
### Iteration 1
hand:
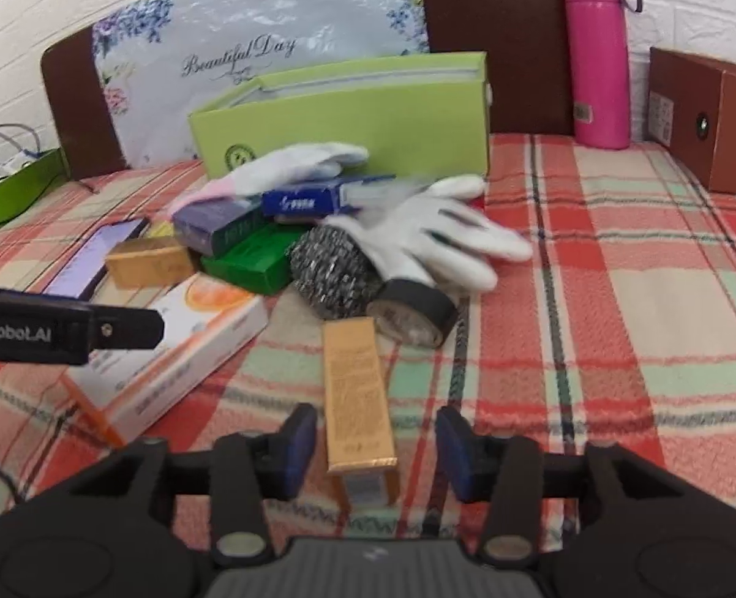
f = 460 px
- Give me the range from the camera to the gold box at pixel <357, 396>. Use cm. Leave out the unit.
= 17.0
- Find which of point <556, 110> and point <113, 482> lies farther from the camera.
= point <556, 110>
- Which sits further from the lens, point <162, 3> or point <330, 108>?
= point <162, 3>
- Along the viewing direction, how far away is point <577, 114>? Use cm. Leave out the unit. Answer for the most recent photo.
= 41.6

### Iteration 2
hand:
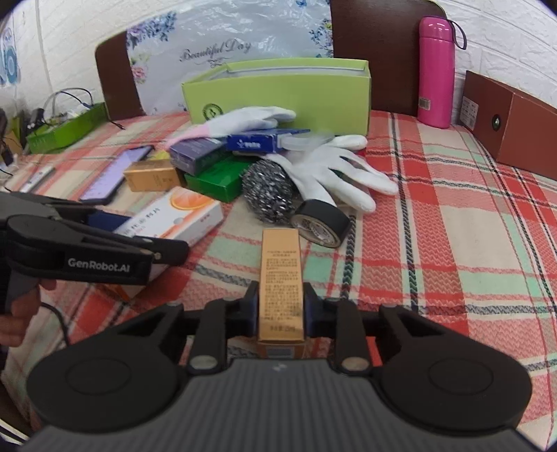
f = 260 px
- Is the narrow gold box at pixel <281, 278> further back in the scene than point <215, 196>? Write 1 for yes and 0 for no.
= 0
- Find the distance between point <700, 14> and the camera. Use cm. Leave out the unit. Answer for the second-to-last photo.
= 34.8

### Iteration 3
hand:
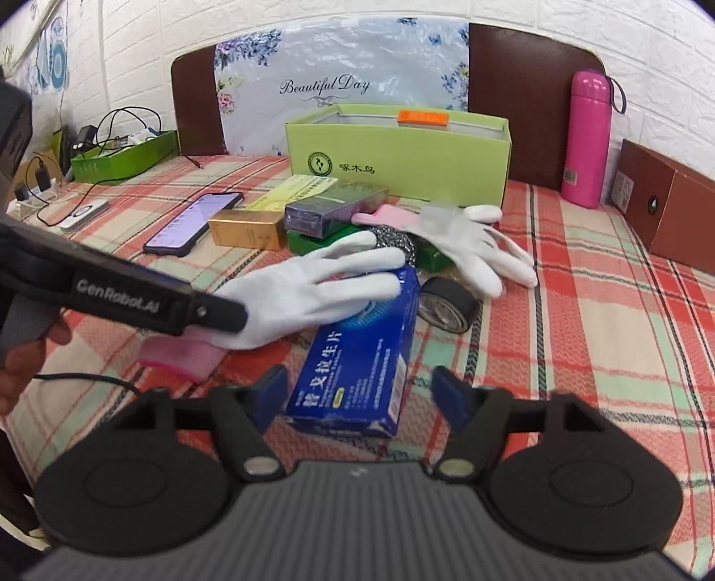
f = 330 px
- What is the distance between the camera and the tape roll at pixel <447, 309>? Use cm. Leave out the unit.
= 21.9
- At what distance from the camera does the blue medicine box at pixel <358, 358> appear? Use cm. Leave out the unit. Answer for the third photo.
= 16.7

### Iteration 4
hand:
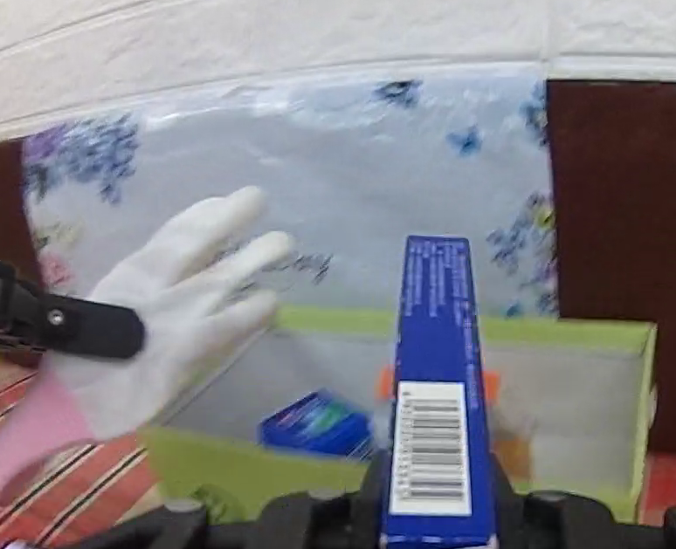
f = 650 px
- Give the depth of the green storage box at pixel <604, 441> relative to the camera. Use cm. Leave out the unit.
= 39.6
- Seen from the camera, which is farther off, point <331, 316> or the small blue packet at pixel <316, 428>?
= point <331, 316>
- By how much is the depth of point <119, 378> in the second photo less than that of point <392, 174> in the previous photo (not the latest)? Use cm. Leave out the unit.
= 33.6
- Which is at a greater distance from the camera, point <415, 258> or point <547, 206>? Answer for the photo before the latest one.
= point <547, 206>

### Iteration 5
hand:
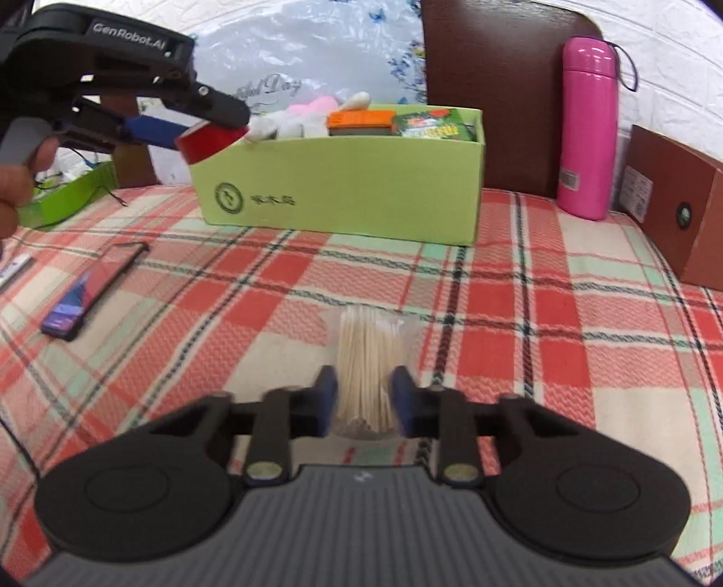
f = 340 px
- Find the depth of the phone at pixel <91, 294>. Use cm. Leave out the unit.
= 24.5
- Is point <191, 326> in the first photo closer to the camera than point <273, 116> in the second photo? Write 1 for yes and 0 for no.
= 1
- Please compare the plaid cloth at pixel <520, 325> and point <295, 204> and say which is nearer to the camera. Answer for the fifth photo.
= plaid cloth at pixel <520, 325>
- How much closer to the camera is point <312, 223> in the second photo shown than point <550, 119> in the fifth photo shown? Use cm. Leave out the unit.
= 10.2
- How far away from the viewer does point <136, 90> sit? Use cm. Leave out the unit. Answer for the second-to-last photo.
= 52.2
